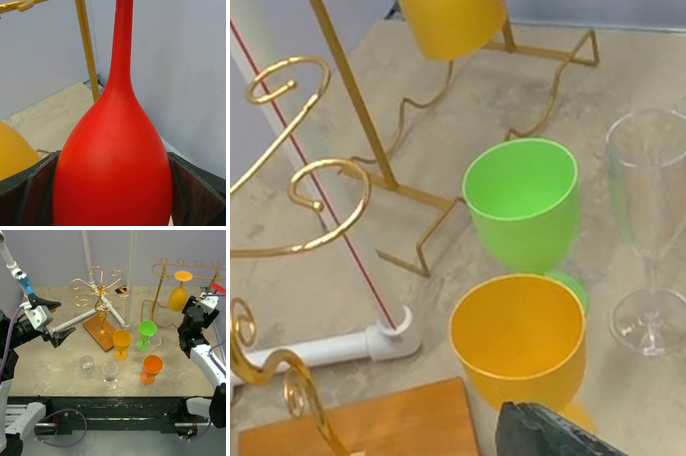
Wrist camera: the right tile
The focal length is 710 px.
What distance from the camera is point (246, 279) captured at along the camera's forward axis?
0.771 metres

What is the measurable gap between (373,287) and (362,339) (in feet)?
0.288

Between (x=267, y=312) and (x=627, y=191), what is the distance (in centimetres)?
40.9

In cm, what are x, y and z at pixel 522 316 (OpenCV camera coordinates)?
(4.2, 6.2, 50.3)

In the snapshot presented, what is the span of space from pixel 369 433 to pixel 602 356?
0.209m

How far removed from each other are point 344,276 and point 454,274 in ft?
0.391

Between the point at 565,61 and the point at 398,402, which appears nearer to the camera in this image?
the point at 398,402

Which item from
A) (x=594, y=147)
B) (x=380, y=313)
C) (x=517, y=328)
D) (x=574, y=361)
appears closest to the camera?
(x=574, y=361)

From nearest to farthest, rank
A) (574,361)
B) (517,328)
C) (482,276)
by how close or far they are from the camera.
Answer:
(574,361) < (517,328) < (482,276)

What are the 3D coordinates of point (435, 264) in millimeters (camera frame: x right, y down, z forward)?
(-26, 37, 726)

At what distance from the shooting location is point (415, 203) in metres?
0.791

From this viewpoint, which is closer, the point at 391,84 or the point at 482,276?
the point at 482,276

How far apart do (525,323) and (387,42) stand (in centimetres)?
62.2

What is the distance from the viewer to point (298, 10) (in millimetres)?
914

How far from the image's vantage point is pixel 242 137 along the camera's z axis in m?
0.870

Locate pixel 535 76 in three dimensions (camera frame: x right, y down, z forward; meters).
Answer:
(0.085, -0.177, 0.887)

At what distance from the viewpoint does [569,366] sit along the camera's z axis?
44.4cm

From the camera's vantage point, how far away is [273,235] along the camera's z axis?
0.806 metres

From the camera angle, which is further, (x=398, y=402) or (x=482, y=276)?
(x=482, y=276)

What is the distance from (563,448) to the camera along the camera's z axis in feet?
0.369

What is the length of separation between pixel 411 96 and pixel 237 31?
0.531 m

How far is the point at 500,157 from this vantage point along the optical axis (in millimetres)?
578

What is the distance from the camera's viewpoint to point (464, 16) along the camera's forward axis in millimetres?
616
